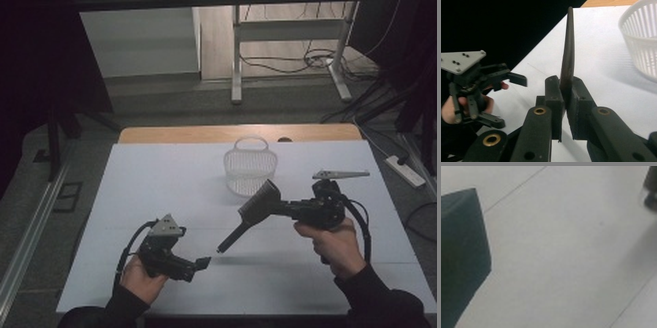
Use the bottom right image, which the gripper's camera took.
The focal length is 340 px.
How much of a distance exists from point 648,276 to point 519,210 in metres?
0.081

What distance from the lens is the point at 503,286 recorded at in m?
0.183

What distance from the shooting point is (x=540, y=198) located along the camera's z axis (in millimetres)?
204

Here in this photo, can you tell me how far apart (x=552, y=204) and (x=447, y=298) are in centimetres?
13.1

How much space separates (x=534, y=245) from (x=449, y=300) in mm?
114

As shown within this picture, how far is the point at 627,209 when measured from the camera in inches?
7.85

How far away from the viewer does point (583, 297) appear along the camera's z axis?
0.584 feet

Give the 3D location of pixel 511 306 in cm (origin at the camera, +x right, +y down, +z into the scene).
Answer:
(-1.7, 2.9, 17.8)

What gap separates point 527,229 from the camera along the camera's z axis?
196 mm

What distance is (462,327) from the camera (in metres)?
0.175

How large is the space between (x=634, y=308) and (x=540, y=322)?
0.154 ft

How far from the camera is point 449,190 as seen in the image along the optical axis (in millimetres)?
208

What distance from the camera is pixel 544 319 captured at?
174 millimetres

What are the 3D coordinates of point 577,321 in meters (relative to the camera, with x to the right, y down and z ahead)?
(0.015, 0.037, 0.173)

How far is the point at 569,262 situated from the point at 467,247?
109 mm

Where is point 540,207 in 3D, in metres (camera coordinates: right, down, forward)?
(-0.004, -0.023, 0.201)

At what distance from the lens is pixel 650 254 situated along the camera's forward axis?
186mm
